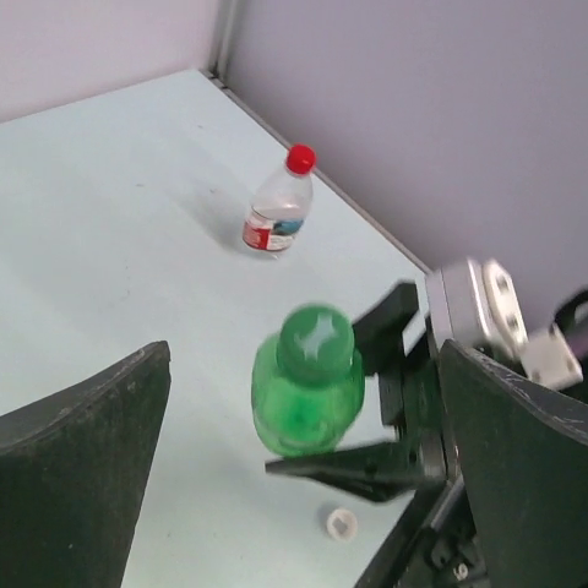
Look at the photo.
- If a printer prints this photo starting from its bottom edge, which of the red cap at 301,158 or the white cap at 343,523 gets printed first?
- the white cap
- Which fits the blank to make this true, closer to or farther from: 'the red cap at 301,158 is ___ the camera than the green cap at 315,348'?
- farther from
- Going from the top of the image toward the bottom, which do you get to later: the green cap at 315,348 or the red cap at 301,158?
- the green cap
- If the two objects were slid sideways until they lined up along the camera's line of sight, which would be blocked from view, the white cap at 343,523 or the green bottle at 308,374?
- the white cap
